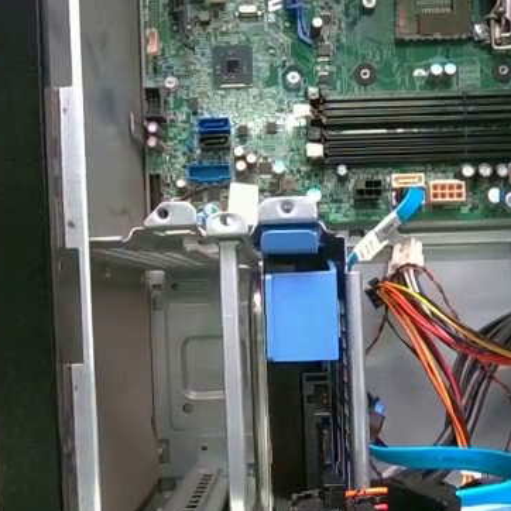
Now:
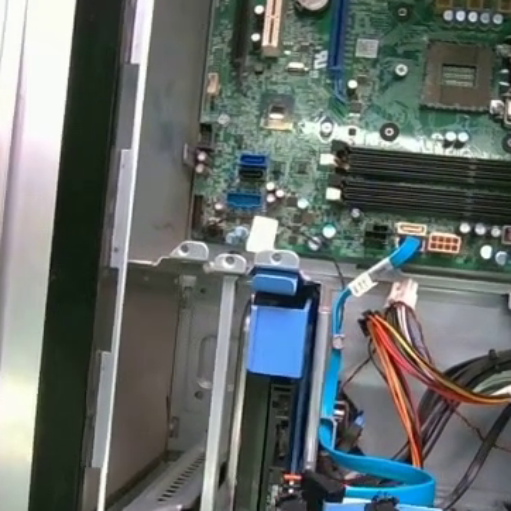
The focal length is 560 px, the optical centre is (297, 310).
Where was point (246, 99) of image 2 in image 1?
[194, 56]
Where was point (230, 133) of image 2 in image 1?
[182, 97]
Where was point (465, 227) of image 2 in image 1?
[468, 170]
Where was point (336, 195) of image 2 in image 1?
[318, 151]
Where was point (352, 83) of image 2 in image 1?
[316, 22]
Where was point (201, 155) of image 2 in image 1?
[151, 127]
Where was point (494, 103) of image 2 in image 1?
[478, 28]
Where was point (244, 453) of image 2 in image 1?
[279, 467]
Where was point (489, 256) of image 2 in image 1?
[497, 199]
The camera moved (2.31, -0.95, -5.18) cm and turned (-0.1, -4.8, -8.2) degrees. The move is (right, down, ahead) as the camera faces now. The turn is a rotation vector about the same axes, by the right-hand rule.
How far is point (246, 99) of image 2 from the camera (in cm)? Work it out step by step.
Same point in image 1: (194, 56)
Lens distortion: small
With the camera's turn undone = (194, 56) rotated by (0.1, 4.8, 8.2) degrees = (279, 48)
Disparity in y = 48 - 99 = -51 px
Pixels from centre = 48 - 310 = -262 px
Depth = (focal length * move down - pixels from centre * move ahead) / disparity = (560 * (-0.95) - (-262) * (-5.18)) / (-51) = (-532 - 1357.16) / (-51) = -1889.16 / (-51) = 37.0 cm
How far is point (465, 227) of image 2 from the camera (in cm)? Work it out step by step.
Same point in image 1: (468, 170)
Lens distortion: small
With the camera's turn undone = (468, 170) rotated by (0.1, 4.8, 8.2) degrees = (540, 195)
Disparity in x = 540 - 465 = 75 px
Pixels from centre = 540 - 297 = 243 px
Depth = (focal length * move right - pixels from centre * move ahead) / disparity = (560 * 2.31 - 243 * (-5.18)) / 75 = (1293.6 - (-1258.74)) / 75 = 2552.34 / 75 = 34.0 cm
